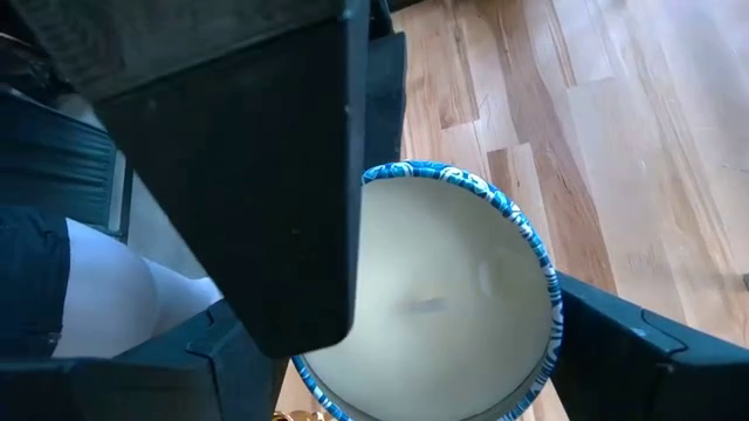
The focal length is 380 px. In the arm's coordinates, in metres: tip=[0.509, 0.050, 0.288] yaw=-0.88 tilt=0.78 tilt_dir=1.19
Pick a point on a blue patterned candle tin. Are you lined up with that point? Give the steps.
Blue patterned candle tin: pixel (438, 171)
Where the gripper would land if lowered vertically: (418, 276)
Offset right in the image ≈ 0.015 m
Offset up in the image ≈ 0.017 m
Image right, in the arm's axes = (cos(yaw), sin(yaw)) = (cos(-0.88), sin(-0.88)) = (0.637, -0.771)
Image up, in the arm's axes = (-sin(yaw), cos(yaw)) = (0.771, 0.637)
Move = offset right × image right + offset up × image up = 0.015 × (0.637, -0.771) + 0.017 × (0.771, 0.637) = (0.023, -0.001) m
New position = tip + move = (0.509, 0.050) + (0.023, -0.001) = (0.532, 0.049) m
Distance to move = √(0.023² + (-0.001)²) = 0.023 m
Lined up (within 0.02 m)? 0.023 ≥ 0.02, so no
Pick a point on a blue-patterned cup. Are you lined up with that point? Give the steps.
Blue-patterned cup: pixel (446, 352)
Where the gripper would land if lowered vertically: (418, 276)
Offset right in the image ≈ 0.010 m
Offset up in the image ≈ -0.020 m
Image right, in the arm's axes = (cos(yaw), sin(yaw)) = (cos(-0.88), sin(-0.88)) = (0.637, -0.771)
Image up, in the arm's axes = (-sin(yaw), cos(yaw)) = (0.771, 0.637)
Move = offset right × image right + offset up × image up = 0.010 × (0.637, -0.771) + (-0.020) × (0.771, 0.637) = (-0.009, -0.020) m
New position = tip + move = (0.509, 0.050) + (-0.009, -0.020) = (0.500, 0.030) m
Distance to move = √((-0.009)² + (-0.020)²) = 0.022 m
Lined up (within 0.02 m)? 0.022 ≥ 0.02, so no
